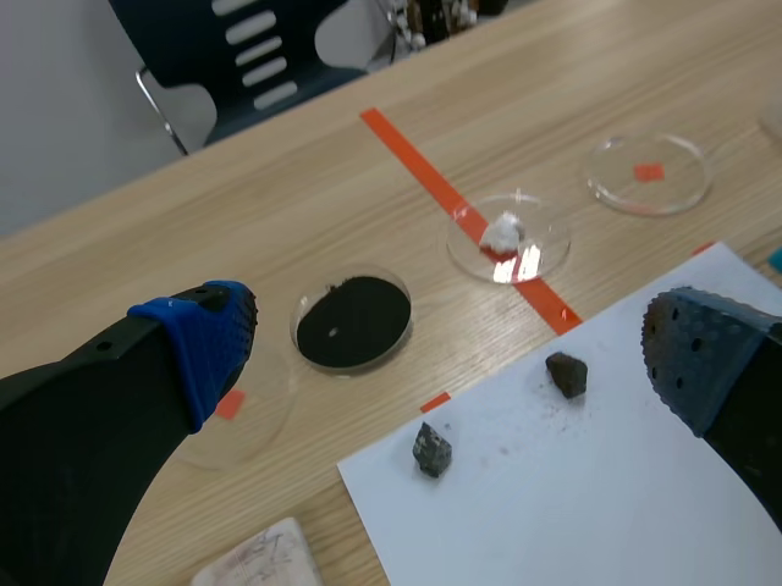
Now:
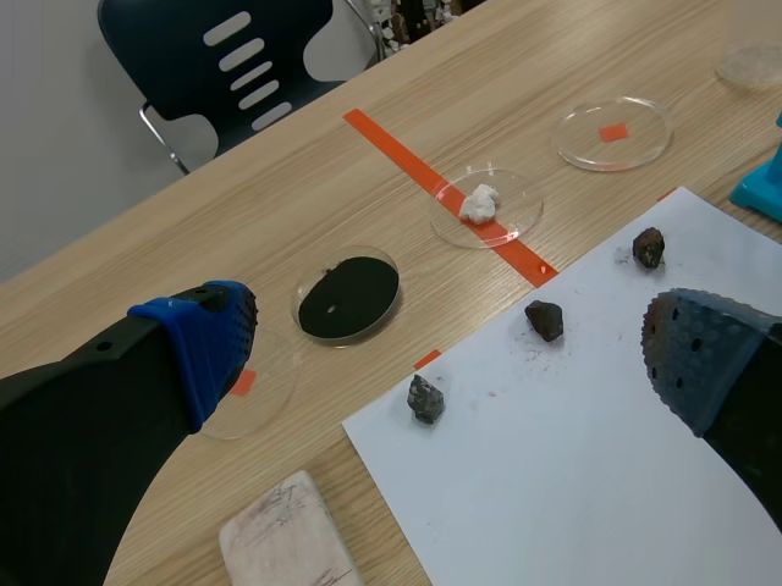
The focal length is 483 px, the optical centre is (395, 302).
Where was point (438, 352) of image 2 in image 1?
[447, 395]
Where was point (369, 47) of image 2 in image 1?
[381, 31]
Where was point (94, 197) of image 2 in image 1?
[79, 160]
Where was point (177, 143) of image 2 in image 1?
[173, 113]
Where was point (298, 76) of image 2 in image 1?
[308, 57]
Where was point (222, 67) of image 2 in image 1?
[229, 39]
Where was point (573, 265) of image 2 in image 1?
[599, 315]
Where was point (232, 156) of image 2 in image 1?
[237, 142]
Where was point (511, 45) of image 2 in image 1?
[544, 61]
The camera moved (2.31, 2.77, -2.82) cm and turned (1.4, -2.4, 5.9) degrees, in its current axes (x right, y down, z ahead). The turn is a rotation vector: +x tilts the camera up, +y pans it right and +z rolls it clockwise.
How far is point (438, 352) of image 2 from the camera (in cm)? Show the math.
In image 1: (447, 395)
Lens distortion: small
Corrected for the turn = (447, 395) rotated by (-1.4, 2.4, -5.9) degrees = (478, 401)
Parallax in y = 401 - 352 = 49 px
Pixels from centre = 401 - 302 = 99 px
Depth = (focal length × move down - pixels from centre × move ahead) / parallax = (483 × 2.77 - 99 × (-2.82)) / 49 = (1337.91 - (-279.18)) / 49 = 1617.09 / 49 = 33.0 cm
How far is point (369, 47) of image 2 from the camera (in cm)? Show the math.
In image 1: (381, 31)
Lens distortion: small
Corrected for the turn = (381, 31) rotated by (-1.4, 2.4, -5.9) degrees = (374, 48)
Parallax in x = 374 - 369 = 5 px, too small to triangulate
Depth by eye ≈ 157.8 cm
